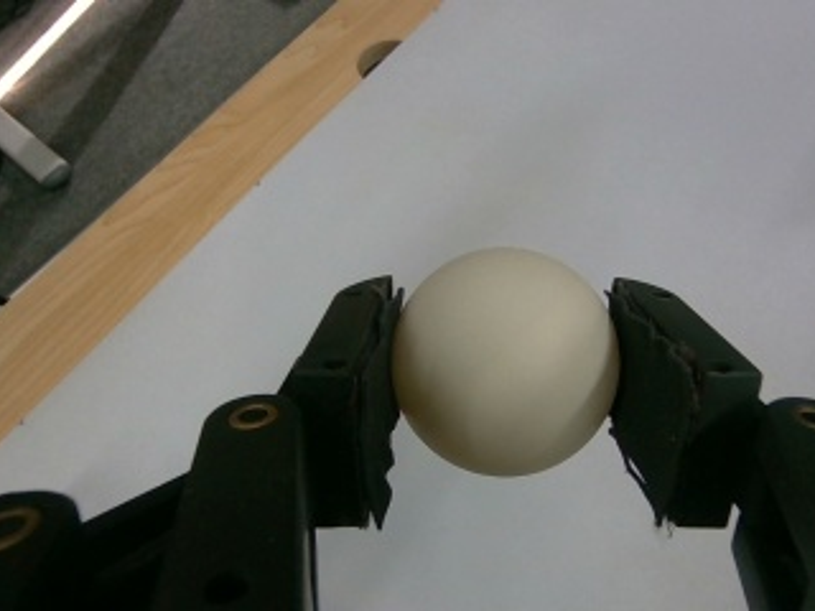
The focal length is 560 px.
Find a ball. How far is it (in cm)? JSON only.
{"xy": [505, 352], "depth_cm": 8.6}
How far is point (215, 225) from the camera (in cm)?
39.1
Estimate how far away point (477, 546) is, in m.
0.271
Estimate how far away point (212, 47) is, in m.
1.370
